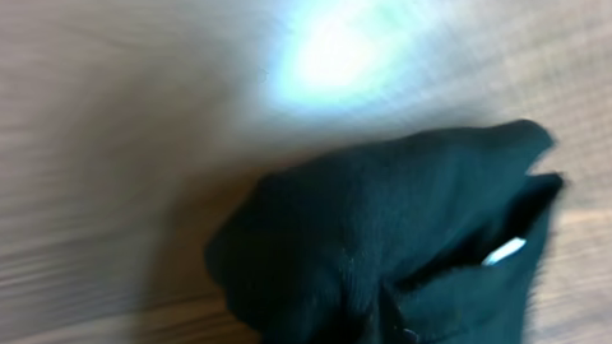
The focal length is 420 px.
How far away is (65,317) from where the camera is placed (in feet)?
0.68

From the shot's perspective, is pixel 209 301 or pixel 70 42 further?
pixel 209 301

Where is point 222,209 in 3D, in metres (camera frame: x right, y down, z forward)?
(-0.040, 0.018, 0.207)

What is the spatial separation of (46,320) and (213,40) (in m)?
0.15

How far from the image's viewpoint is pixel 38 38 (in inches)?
7.29

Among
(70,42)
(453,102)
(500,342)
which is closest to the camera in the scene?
(70,42)

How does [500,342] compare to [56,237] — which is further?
[500,342]

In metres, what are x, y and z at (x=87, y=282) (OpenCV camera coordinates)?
(-0.103, 0.052, 0.206)

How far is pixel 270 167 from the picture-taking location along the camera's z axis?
0.21 meters

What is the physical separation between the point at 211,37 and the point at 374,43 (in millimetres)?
78

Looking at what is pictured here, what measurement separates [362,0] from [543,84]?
0.11 m

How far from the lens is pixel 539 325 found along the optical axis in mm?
242

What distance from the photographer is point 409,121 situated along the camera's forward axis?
21.0 centimetres

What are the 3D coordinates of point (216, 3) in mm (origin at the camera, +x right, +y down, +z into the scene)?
(-41, -78, 190)

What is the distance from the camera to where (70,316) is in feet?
0.68

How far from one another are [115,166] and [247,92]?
70mm

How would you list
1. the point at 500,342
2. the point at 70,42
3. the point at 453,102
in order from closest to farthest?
the point at 70,42 < the point at 453,102 < the point at 500,342

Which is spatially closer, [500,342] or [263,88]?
[263,88]

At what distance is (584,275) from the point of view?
0.24 metres

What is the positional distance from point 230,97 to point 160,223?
2.72 inches

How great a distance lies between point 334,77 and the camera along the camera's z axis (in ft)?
0.66

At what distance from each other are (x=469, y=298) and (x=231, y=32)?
18.8 centimetres

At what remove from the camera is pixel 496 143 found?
0.21 meters
